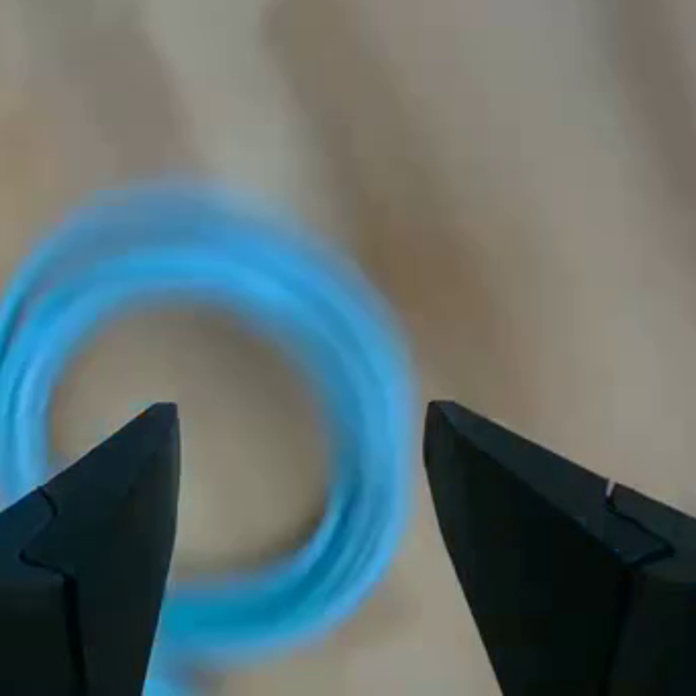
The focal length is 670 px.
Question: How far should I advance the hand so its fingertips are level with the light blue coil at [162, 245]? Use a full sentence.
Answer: The fingertips would draw even with the light blue coil at [162, 245] after a forward move of 10.3 cm.

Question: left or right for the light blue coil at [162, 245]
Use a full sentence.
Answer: To bring the tool in line with the light blue coil at [162, 245], nudge it left.

